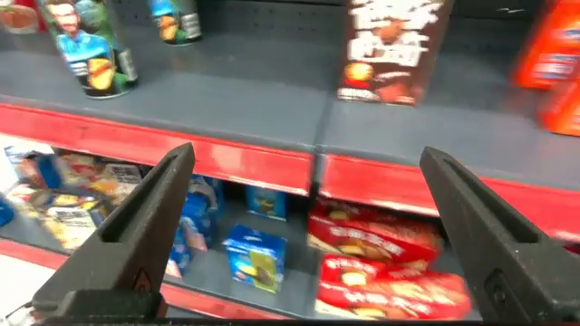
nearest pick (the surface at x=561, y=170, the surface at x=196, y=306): the surface at x=561, y=170
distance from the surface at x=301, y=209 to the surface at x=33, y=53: 55.7 cm
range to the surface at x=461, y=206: 9.4 cm
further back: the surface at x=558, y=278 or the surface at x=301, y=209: the surface at x=301, y=209
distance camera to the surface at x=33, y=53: 44.0 cm
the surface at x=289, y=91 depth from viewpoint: 34.2 cm
